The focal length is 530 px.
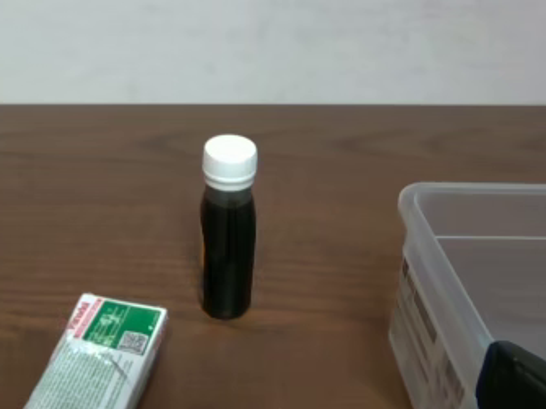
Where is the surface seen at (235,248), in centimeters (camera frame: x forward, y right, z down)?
(30.8, -2.2, 2.5)

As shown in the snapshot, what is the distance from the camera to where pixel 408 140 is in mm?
565

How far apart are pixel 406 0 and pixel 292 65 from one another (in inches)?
5.40

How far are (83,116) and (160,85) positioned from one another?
0.093 metres

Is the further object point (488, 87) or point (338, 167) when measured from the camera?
point (488, 87)

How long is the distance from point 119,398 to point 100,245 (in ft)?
0.524

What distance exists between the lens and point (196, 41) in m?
0.567

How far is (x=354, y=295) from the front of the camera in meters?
0.367

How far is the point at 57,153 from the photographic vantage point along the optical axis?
0.490 meters

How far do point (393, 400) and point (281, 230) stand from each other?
159 millimetres

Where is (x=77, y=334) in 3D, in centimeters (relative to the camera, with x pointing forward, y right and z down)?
(27.6, -10.5, 7.0)

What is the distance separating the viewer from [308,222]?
1.417 ft

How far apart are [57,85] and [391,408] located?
0.480 m

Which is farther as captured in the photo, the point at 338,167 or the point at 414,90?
the point at 414,90

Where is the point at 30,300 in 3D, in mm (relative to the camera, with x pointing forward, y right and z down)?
(332, -159, 63)

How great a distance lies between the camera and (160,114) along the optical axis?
578 mm

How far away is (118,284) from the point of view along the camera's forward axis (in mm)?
353

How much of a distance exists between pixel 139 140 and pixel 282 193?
164mm

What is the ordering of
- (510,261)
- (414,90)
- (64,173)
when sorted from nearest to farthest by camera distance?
(510,261)
(64,173)
(414,90)

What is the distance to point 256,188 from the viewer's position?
0.468 m

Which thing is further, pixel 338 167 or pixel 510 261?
pixel 338 167

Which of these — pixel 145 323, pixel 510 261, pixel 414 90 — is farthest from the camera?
pixel 414 90

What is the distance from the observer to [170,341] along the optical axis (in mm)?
318
